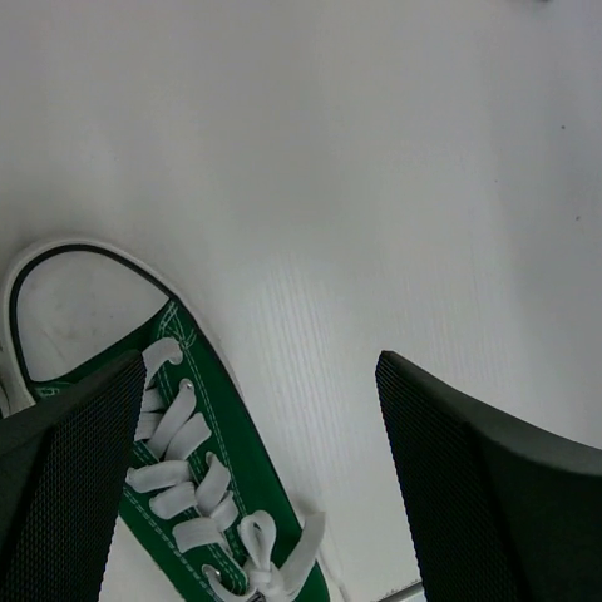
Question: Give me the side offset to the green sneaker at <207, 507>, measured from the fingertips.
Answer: 2.3 centimetres left

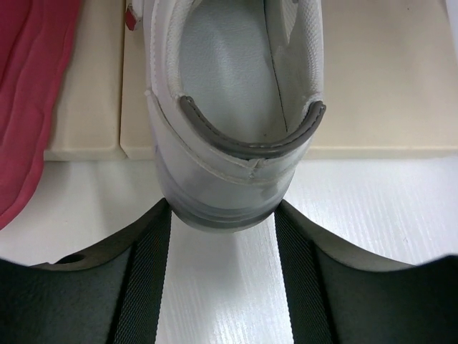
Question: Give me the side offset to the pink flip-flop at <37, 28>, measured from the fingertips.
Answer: 9.0 centimetres left

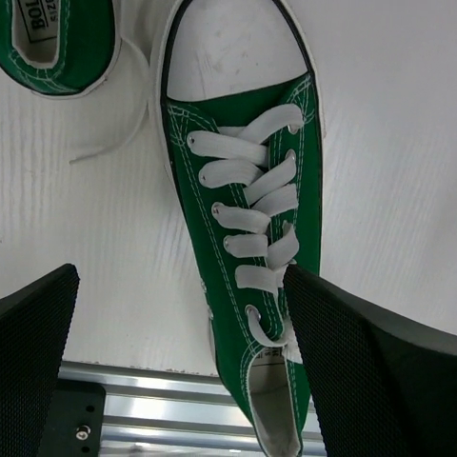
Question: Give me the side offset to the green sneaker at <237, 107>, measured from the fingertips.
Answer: 2.7 centimetres right

